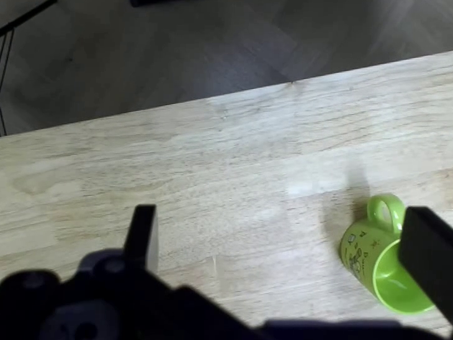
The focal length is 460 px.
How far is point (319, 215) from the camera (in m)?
0.556
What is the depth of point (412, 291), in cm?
50.6
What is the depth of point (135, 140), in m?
0.532
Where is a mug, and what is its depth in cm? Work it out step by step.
Pixel: (372, 236)
Endpoints: (366, 210), (395, 311)
Size in the image = √((395 − 366)² + (311 − 210)²) = 105 px
True size ≈ 11.9 cm
Depth = focal length × true size / size in the image = 460 × 11.9 / 105 = 52.1 cm
